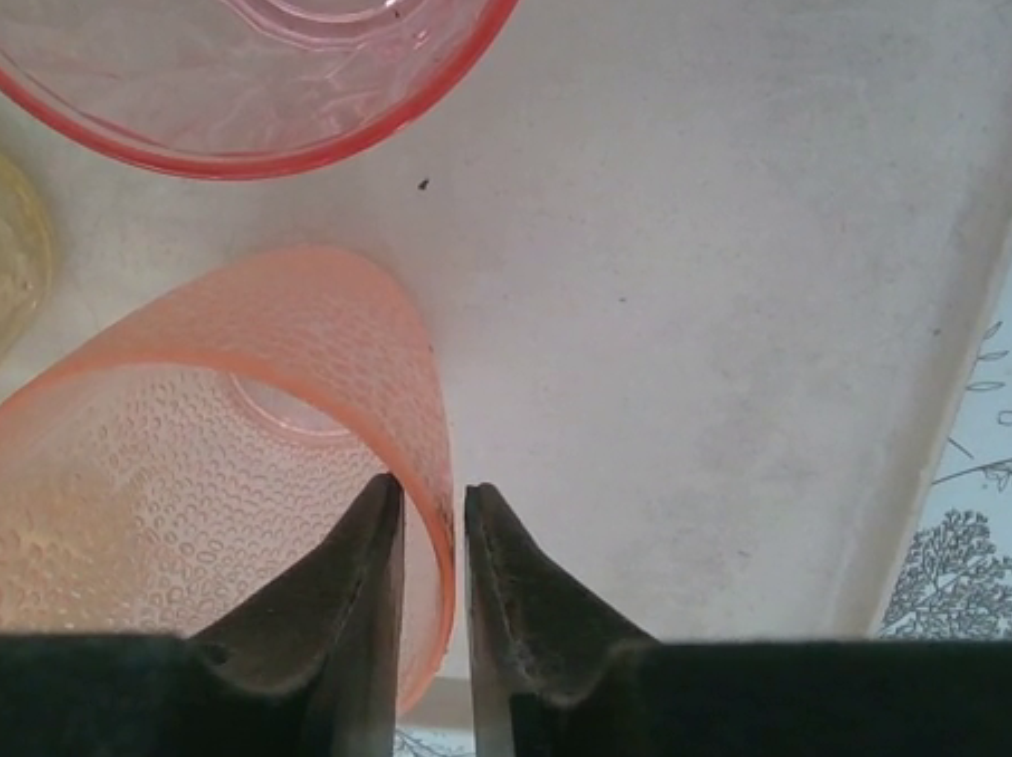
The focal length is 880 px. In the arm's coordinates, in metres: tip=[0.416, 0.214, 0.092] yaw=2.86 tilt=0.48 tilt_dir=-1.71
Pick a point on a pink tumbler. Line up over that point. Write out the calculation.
Pink tumbler: at (204, 14)
Going straight down, the gripper lands at: (461, 347)
Error right in the picture: about -0.056 m
Error up in the picture: about 0.075 m
Picture right, in the arm's axes = (cos(yaw), sin(yaw)) = (cos(2.86), sin(2.86)) = (-0.961, 0.278)
Picture up, in the arm's axes = (-sin(yaw), cos(yaw)) = (-0.278, -0.961)
Move = error right * picture right + error up * picture up = -0.056 * (-0.961, 0.278) + 0.075 * (-0.278, -0.961) = (0.033, -0.088) m
Target = tip + move = (0.416, 0.214) + (0.033, -0.088) = (0.449, 0.126) m
Distance to move = sqrt(0.033^2 + (-0.088)^2) = 0.094 m
Lined up to begin with (within 0.02 m)? 0.094 >= 0.02, so no
